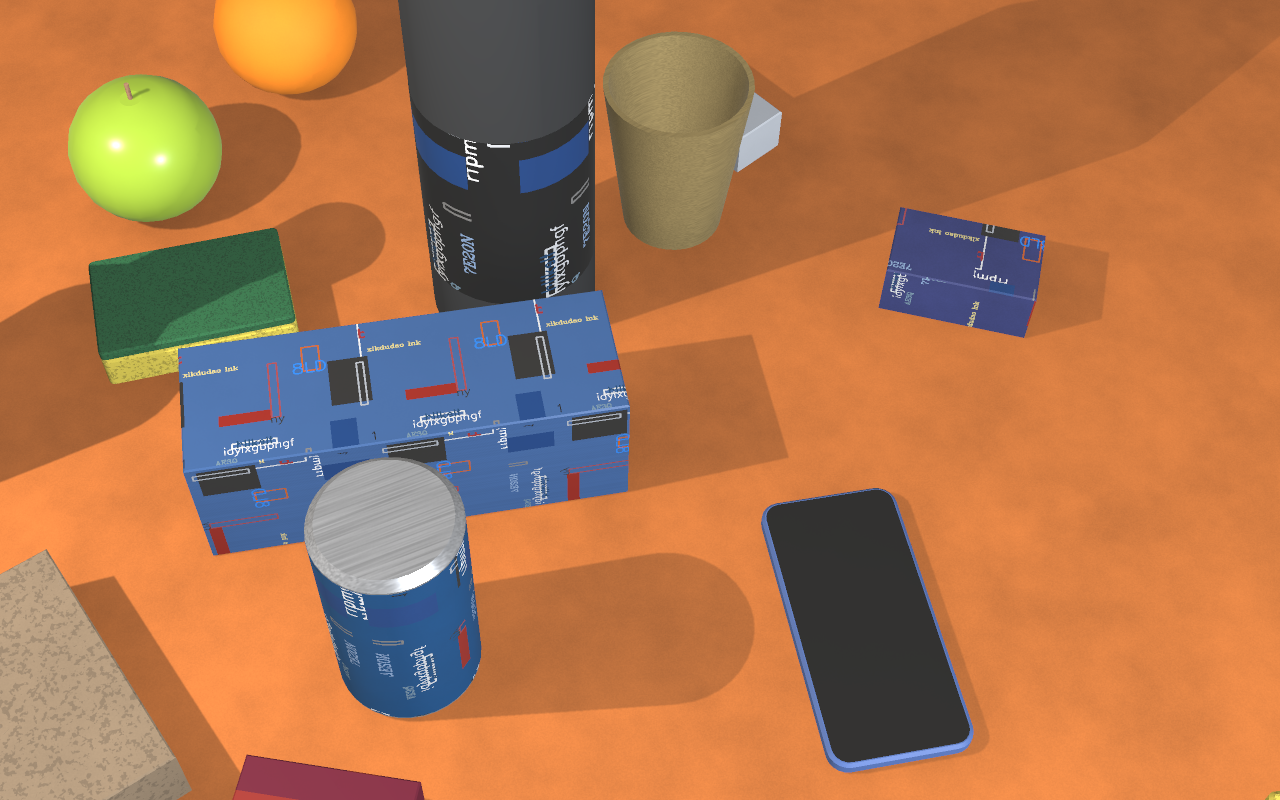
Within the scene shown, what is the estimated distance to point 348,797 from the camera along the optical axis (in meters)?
0.703

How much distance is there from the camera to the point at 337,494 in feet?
2.239

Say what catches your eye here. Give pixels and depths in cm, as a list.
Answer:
- sponge (188, 301): 86.3 cm
- box (408, 396): 77.2 cm

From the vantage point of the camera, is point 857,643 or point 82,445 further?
point 82,445

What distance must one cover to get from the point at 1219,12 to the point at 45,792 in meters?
0.826

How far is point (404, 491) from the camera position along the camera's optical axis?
68.4 cm

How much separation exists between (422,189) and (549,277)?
7.7cm

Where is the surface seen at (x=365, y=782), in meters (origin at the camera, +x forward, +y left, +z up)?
(0.707, 0.117, -0.163)

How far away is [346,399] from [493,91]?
0.159 m

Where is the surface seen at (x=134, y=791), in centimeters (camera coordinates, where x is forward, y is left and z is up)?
(70.3, 21.5, -16.6)

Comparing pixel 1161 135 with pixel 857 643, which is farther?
pixel 1161 135

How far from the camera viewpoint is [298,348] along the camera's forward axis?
78.7cm

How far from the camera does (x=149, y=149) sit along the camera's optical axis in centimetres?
87.5

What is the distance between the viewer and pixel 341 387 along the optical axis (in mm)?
774

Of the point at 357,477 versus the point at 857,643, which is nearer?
the point at 357,477

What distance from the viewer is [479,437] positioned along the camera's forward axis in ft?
2.520

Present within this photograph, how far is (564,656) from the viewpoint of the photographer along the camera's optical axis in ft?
2.548

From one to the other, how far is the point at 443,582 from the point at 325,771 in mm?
107
